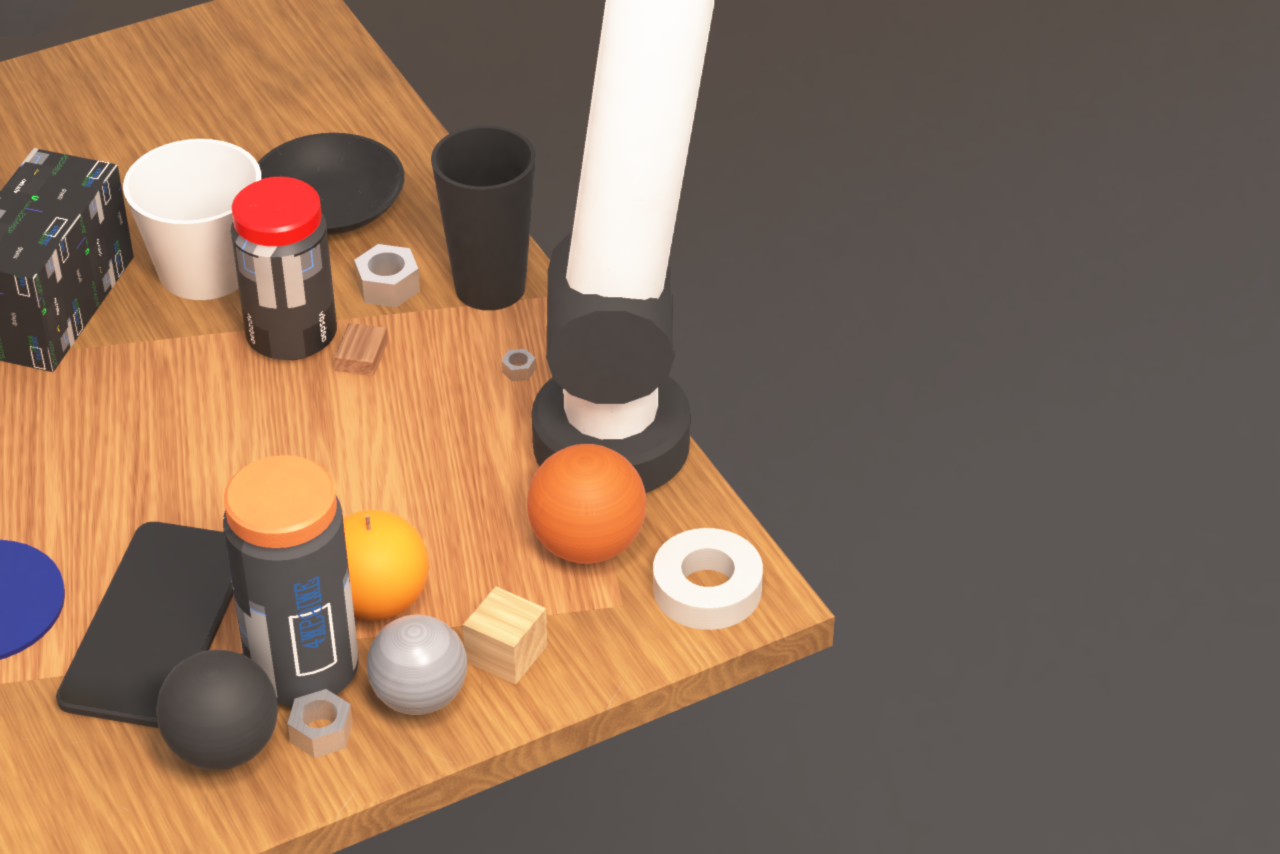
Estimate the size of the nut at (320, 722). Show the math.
Real size ≈ 3.6 cm
Edge pixels: (289, 733), (351, 713)
Size in the image = √((351 - 289)² + (733 - 713)²) = 65 px
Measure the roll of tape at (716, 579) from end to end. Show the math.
Real size ≈ 6.4 cm
Edge pixels: (653, 579), (761, 579)
Size in the image = 761 - 653 = 108 px
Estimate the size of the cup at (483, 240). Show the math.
Real size ≈ 12.3 cm
Edge pixels: (483, 125), (483, 309)
Size in the image = 309 - 125 = 184 px
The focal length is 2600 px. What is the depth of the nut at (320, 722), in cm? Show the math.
Distance from the camera = focal length × real size / size in the image = 2600 × 3.6 / 65 = 144.0 cm
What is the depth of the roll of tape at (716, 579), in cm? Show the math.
Distance from the camera = focal length × real size / size in the image = 2600 × 6.4 / 108 = 154.1 cm
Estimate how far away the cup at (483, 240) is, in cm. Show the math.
Distance from the camera = focal length × real size / size in the image = 2600 × 12.3 / 184 = 173.8 cm
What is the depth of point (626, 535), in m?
1.54
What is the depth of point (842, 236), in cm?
299.4
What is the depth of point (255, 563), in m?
1.41
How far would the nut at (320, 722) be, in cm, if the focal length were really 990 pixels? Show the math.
Distance from the camera = focal length × real size / size in the image = 990 × 3.6 / 65 = 54.8 cm
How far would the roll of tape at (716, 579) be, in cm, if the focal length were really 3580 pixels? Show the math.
Distance from the camera = focal length × real size / size in the image = 3580 × 6.4 / 108 = 212.1 cm
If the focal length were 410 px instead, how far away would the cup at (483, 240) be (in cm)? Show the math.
Distance from the camera = focal length × real size / size in the image = 410 × 12.3 / 184 = 27.4 cm
